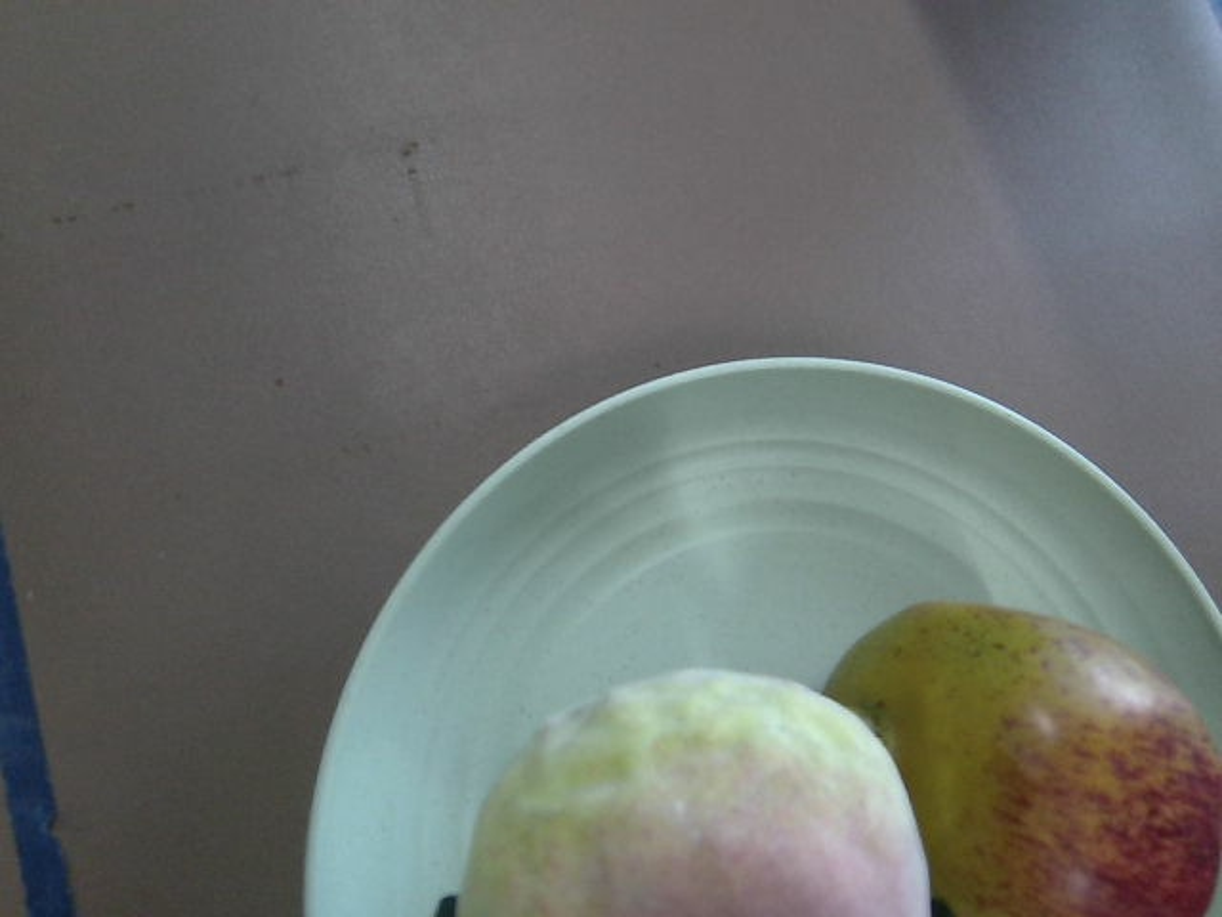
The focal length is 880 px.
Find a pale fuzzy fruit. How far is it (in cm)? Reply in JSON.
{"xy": [699, 801], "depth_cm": 13.0}
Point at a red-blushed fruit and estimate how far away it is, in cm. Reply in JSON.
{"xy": [1051, 763], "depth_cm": 15.7}
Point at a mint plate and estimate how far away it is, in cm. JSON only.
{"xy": [575, 631], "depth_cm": 21.8}
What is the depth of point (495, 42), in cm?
25.8
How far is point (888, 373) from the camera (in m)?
0.22
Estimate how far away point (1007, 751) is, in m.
0.16
